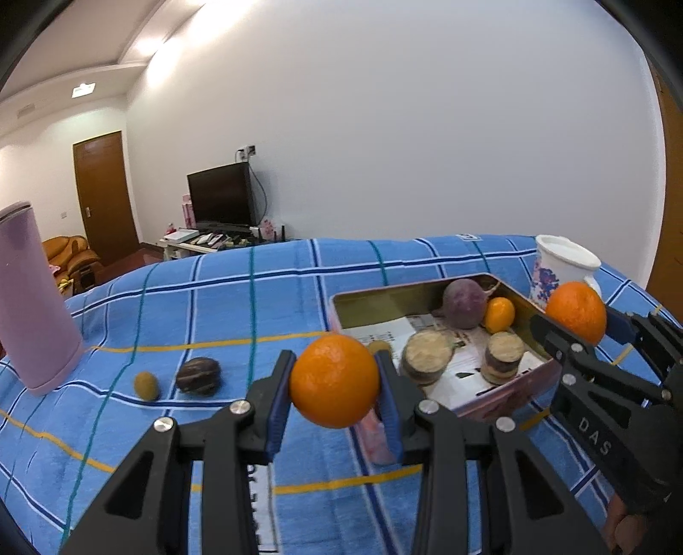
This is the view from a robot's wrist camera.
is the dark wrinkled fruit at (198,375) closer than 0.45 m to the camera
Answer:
yes
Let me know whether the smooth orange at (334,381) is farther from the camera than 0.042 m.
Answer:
yes
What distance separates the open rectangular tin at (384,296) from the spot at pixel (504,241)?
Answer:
0.244 m
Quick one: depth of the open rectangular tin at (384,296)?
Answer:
0.258 m
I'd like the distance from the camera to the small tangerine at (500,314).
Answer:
0.230 m
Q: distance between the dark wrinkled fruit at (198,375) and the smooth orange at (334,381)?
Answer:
0.148 m
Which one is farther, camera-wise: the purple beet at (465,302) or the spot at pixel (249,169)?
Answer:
the spot at pixel (249,169)
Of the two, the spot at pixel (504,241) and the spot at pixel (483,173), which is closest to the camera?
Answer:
the spot at pixel (504,241)
